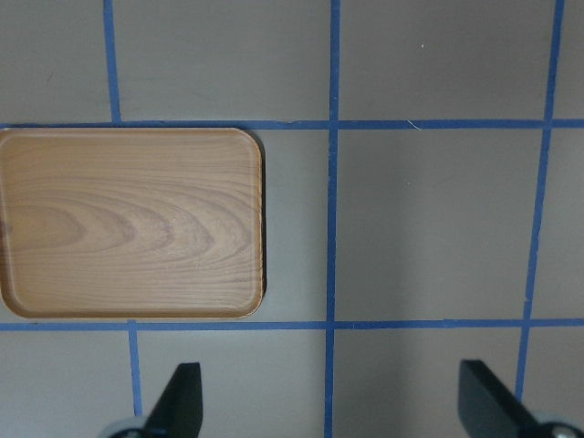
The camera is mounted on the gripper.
the tray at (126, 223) relative offset (hand frame): left: 21 centimeters, then up: 2 centimeters, then forward: 34 centimeters
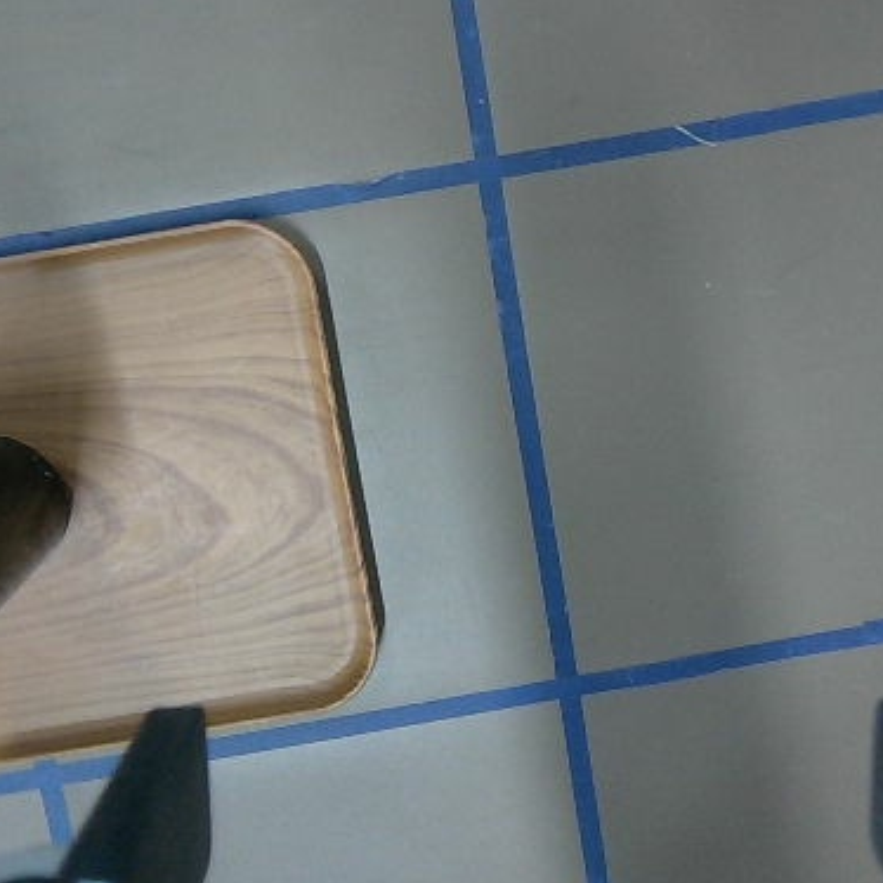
the tray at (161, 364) relative offset (hand frame): left: 14 centimeters, then up: 1 centimeter, then forward: 32 centimeters
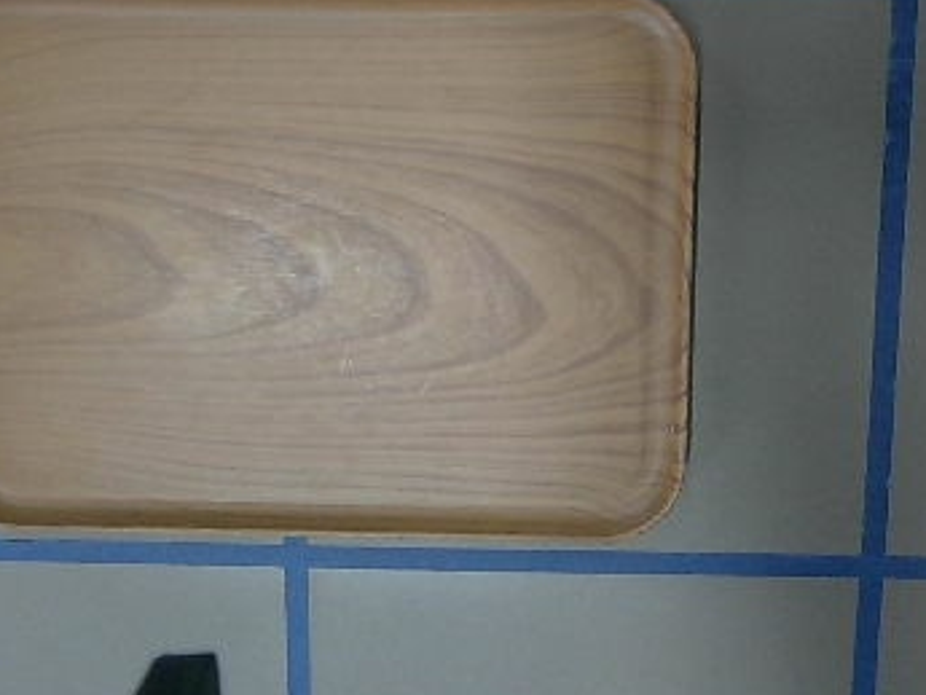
the tray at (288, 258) relative offset (hand frame): left: 10 centimeters, then up: 1 centimeter, then forward: 35 centimeters
